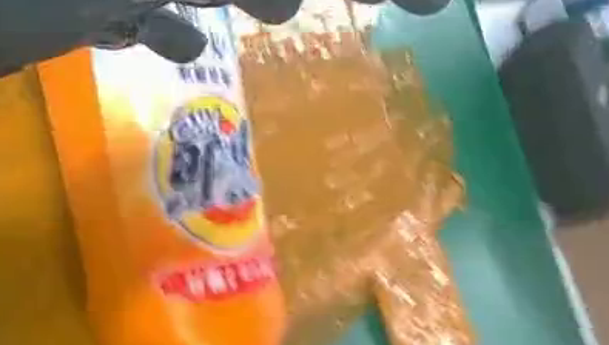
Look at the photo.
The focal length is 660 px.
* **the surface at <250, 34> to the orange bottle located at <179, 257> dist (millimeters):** 220
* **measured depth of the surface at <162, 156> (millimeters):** 253
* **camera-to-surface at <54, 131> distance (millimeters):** 265
